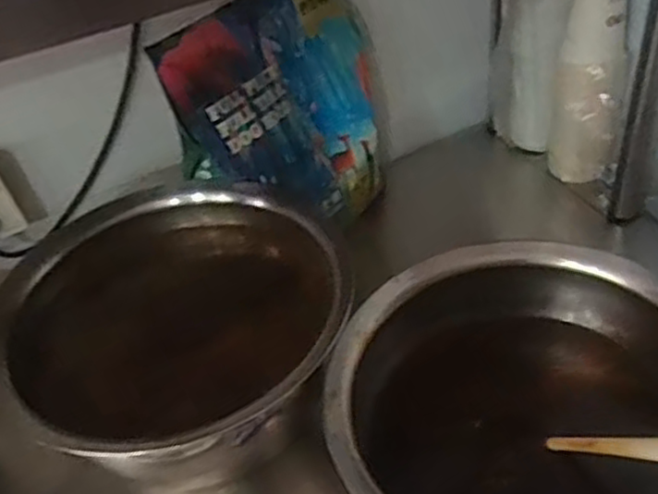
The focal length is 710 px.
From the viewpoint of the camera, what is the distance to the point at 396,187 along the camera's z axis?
113.1 cm

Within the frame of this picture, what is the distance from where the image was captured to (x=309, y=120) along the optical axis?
2.620ft

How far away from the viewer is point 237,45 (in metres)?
0.747

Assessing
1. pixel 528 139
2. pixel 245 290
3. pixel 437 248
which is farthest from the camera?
pixel 437 248

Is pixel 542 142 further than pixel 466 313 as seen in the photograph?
Yes

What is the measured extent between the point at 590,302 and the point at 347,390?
236 mm

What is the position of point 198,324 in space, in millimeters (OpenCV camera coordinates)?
(-117, 72, 668)

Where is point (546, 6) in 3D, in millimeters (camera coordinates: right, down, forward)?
(257, -281, 836)

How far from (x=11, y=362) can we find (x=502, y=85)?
0.684 metres

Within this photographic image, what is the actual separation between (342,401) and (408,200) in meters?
0.637

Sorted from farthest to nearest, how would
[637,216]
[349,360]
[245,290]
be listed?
[637,216], [245,290], [349,360]

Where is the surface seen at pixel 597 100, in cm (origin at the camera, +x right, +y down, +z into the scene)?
(32.1, -17.5, 83.3)

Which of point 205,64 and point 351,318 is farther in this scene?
point 205,64

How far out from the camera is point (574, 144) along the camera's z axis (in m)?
0.884

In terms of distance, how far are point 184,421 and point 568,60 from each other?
0.600 m

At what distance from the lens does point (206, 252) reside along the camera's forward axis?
720 millimetres

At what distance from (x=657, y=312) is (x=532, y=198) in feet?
1.650

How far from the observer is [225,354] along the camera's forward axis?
64.5 centimetres

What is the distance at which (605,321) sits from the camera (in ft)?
1.979

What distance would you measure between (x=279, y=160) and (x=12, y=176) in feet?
0.910

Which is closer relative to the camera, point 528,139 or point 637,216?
point 637,216

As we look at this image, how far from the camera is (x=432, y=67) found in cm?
102.0

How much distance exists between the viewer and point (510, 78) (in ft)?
3.110
